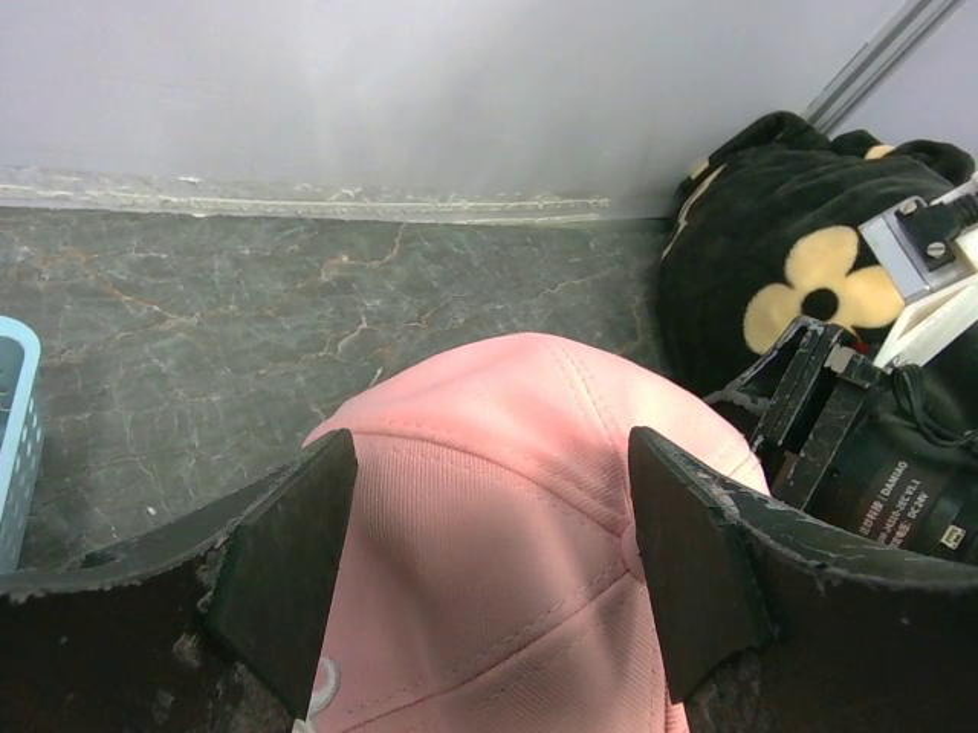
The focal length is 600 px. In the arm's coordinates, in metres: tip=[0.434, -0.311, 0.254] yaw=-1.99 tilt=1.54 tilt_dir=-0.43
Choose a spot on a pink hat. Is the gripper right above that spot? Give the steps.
Pink hat: at (491, 611)
Going straight down, the gripper lands at: (488, 442)
Offset right in the image ≈ 0.005 m
Offset up in the image ≈ -0.038 m
Image right, in the arm's axes = (cos(yaw), sin(yaw)) = (cos(-1.99), sin(-1.99)) = (-0.407, -0.913)
Image up, in the arm's axes = (-sin(yaw), cos(yaw)) = (0.913, -0.407)
Move = offset right * image right + offset up * image up = 0.005 * (-0.407, -0.913) + (-0.038) * (0.913, -0.407) = (-0.037, 0.011) m
Target = tip + move = (0.434, -0.311) + (-0.037, 0.011) = (0.397, -0.300) m
Length of the move = sqrt((-0.037)^2 + 0.011^2) = 0.039 m
Lined up (within 0.02 m)? 0.039 >= 0.02, so no
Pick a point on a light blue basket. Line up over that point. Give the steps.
Light blue basket: at (22, 428)
Going straight down, the gripper lands at: (488, 442)
Offset right in the image ≈ -0.149 m
Offset up in the image ≈ 0.056 m
Image right, in the arm's axes = (cos(yaw), sin(yaw)) = (cos(-1.99), sin(-1.99)) = (-0.407, -0.913)
Image up, in the arm's axes = (-sin(yaw), cos(yaw)) = (0.913, -0.407)
Move = offset right * image right + offset up * image up = -0.149 * (-0.407, -0.913) + 0.056 * (0.913, -0.407) = (0.112, 0.113) m
Target = tip + move = (0.434, -0.311) + (0.112, 0.113) = (0.546, -0.198) m
Length of the move = sqrt(0.112^2 + 0.113^2) = 0.159 m
Lined up to begin with (within 0.02 m)? 0.159 >= 0.02, so no
